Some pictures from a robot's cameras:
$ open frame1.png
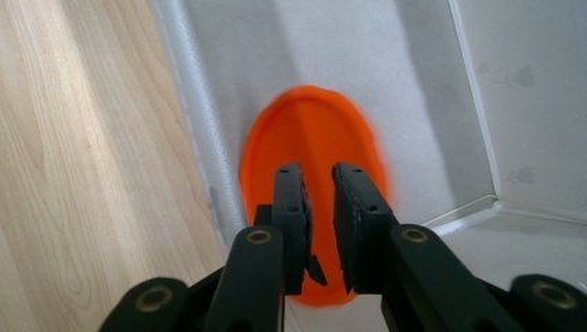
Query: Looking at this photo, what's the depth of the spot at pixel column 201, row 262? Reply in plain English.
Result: Close to 266 mm.
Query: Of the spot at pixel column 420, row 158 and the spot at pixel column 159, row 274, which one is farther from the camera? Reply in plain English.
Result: Probably the spot at pixel column 420, row 158.
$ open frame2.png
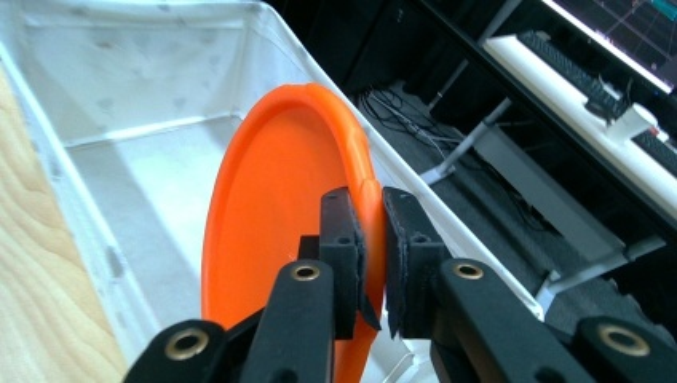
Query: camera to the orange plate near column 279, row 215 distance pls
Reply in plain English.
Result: The orange plate near column 279, row 215 sits about 191 mm away.
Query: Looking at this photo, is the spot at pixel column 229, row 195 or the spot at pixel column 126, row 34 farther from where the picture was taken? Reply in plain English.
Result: The spot at pixel column 126, row 34.
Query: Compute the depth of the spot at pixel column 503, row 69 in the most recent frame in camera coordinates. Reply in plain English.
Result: The spot at pixel column 503, row 69 in the most recent frame sits about 966 mm away.
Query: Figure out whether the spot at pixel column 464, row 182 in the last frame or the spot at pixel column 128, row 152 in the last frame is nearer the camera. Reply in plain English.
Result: The spot at pixel column 128, row 152 in the last frame is nearer the lens.
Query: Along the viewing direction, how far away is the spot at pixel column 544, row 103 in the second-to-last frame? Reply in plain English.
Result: Roughly 256 mm from the viewpoint.
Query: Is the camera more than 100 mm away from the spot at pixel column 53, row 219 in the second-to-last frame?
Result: yep
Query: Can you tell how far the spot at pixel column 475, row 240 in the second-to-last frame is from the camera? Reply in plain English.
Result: The camera is 289 mm from the spot at pixel column 475, row 240 in the second-to-last frame.
